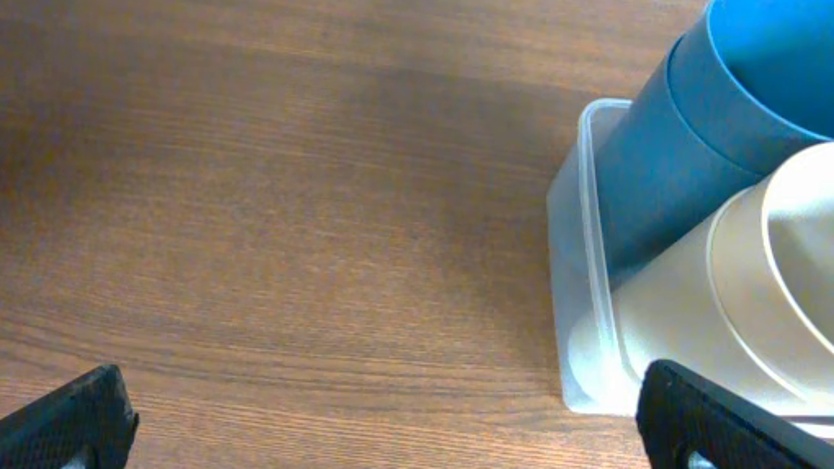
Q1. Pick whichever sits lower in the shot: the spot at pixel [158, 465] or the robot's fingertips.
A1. the spot at pixel [158, 465]

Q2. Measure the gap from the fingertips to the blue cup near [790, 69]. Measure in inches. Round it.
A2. 11

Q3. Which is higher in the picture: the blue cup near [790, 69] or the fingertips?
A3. the blue cup near [790, 69]

